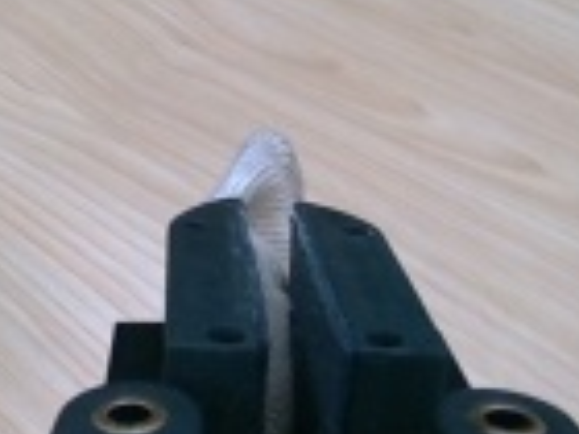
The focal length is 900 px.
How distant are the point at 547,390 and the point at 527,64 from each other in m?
0.166

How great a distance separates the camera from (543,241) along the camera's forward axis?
0.981ft

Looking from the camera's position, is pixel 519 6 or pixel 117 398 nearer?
pixel 117 398

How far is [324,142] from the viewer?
0.331 meters

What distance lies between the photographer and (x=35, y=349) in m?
0.251

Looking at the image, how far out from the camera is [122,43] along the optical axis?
0.371 metres

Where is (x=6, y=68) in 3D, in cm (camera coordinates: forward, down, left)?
(35.4, -6.0, 11.4)

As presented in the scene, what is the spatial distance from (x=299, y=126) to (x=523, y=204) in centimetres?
8.4

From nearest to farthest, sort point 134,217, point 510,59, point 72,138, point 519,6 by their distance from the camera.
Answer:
1. point 134,217
2. point 72,138
3. point 510,59
4. point 519,6

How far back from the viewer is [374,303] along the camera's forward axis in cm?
8.3

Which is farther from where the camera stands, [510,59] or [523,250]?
[510,59]

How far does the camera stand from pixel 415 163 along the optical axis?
0.325m

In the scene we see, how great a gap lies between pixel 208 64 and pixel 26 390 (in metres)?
0.170

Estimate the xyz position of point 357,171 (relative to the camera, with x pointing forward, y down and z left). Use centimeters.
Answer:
(32.0, -1.6, -2.3)

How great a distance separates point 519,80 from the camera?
36.8 centimetres

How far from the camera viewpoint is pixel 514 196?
315 mm

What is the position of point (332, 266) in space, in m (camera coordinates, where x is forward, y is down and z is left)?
(0.089, 0.005, -0.004)

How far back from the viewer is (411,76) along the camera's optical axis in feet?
1.200

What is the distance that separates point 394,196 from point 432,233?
0.021 meters

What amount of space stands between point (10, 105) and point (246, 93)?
3.57 inches

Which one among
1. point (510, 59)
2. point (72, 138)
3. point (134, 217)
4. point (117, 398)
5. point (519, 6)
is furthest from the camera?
point (519, 6)

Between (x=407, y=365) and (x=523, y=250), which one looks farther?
(x=523, y=250)
